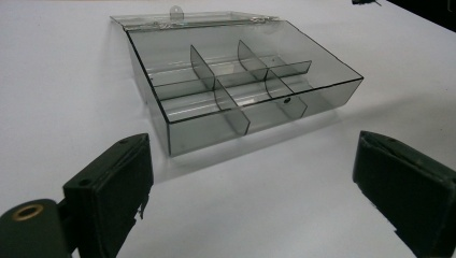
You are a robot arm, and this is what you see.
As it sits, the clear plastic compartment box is 4.5 centimeters tall.
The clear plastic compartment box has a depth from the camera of 20.4 centimeters.
